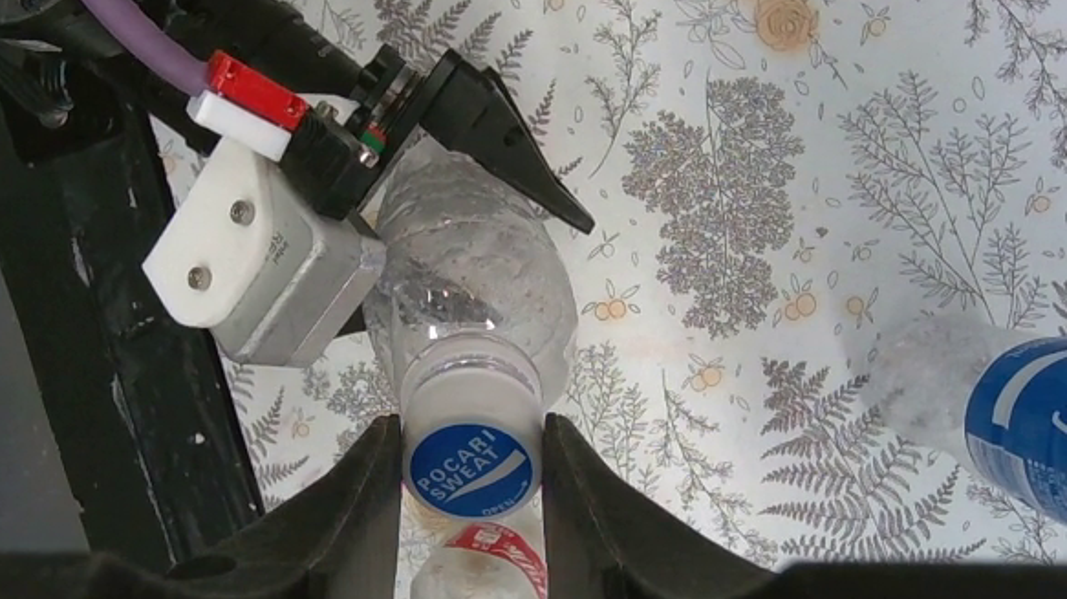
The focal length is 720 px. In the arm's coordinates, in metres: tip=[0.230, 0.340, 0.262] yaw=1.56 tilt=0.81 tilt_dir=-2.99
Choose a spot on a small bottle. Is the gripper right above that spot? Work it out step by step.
Small bottle: pixel (976, 391)
Spot straight below the gripper: (475, 432)
Offset right in the image ≈ 0.164 m
Offset up in the image ≈ -0.008 m (as if seen from straight overhead; perspective puts the point's pixel above the landing spot)
Image right, in the arm's axes = (cos(yaw), sin(yaw)) = (cos(1.56), sin(1.56)) = (0.011, 1.000)
Image up, in the arm's axes = (-sin(yaw), cos(yaw)) = (-1.000, 0.011)
Move = offset right * image right + offset up * image up = 0.164 * (0.011, 1.000) + (-0.008) * (-1.000, 0.011) = (0.010, 0.164) m
New position = tip + move = (0.230, 0.340) + (0.010, 0.164) = (0.240, 0.504) m
Length of the move = sqrt(0.010^2 + 0.164^2) = 0.164 m
Lined up (within 0.02 m)? 0.164 >= 0.02, so no
